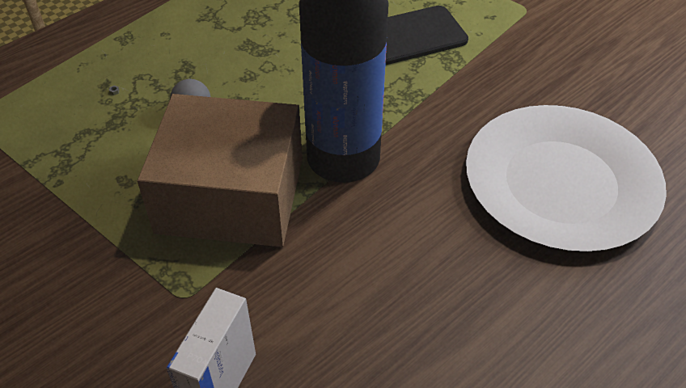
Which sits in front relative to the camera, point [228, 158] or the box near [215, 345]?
The box near [215, 345].
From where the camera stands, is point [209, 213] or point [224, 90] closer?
Point [209, 213].
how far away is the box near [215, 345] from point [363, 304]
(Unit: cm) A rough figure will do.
Roughly 17 centimeters.
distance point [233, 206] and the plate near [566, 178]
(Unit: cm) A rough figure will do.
Roughly 33 centimeters.
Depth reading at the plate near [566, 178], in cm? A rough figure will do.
Roughly 76 centimeters.
